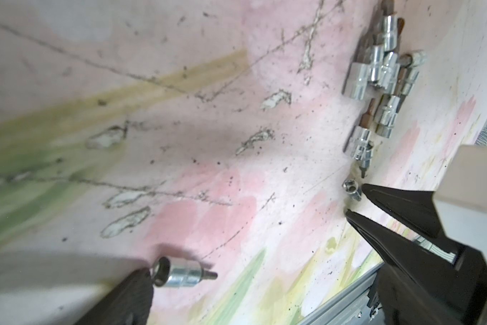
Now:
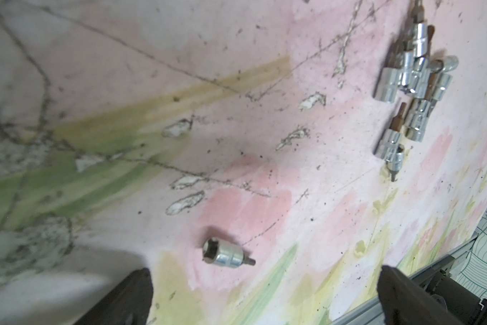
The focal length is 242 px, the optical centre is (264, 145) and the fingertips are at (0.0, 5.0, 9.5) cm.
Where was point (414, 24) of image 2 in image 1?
[384, 16]
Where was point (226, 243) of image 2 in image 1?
[180, 261]
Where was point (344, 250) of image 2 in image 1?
[315, 248]
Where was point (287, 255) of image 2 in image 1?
[254, 262]
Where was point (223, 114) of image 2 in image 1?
[168, 118]
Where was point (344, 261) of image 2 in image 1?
[315, 259]
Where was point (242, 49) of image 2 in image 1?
[187, 40]
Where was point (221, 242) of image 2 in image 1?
[173, 262]
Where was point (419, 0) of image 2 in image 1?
out of view
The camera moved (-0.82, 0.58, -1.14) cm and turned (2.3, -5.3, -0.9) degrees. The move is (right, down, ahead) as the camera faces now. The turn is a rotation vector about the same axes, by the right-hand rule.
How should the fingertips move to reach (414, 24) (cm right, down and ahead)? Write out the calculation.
Same point in image 1: (384, 16)
Lens distortion: small
Without the rotation = (384, 16) rotated by (-2.3, 5.3, 0.9) degrees = (412, 24)
Shift in x = 412 − 414 = -2 px, too small to triangulate
Estimated depth ≈ 13.4 cm
Right of the camera ≈ 8.3 cm
Down from the camera ≈ -6.3 cm
From the fingertips = (right, down, depth) − fingertips = (8.3, -6.3, 13.4) − (0.0, 5.0, 9.5) = (8.3, -11.3, 3.9) cm
Between the fingers? no
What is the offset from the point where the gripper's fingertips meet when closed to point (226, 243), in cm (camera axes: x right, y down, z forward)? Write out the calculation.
Same point in image 1: (180, 261)
Lens distortion: small
Without the rotation = (180, 261) rotated by (-2.3, 5.3, 0.9) degrees = (201, 269)
Shift in y = 269 − 243 = 26 px
Pixels from centre = 269 − 145 = 124 px
Depth = (focal length × move down − pixels from centre × move ahead) / shift = (242 × 0.58 − 124 × (-1.14)) / 26 = (140.36 − (-141.36)) / 26 = 281.72 / 26 = 10.8 cm
Right of the camera ≈ -1.7 cm
Down from the camera ≈ 4.1 cm
From the fingertips = (right, down, depth) − fingertips = (-1.7, 4.1, 10.8) − (0.0, 5.0, 9.5) = (-1.7, -0.9, 1.3) cm
Between the fingers? no
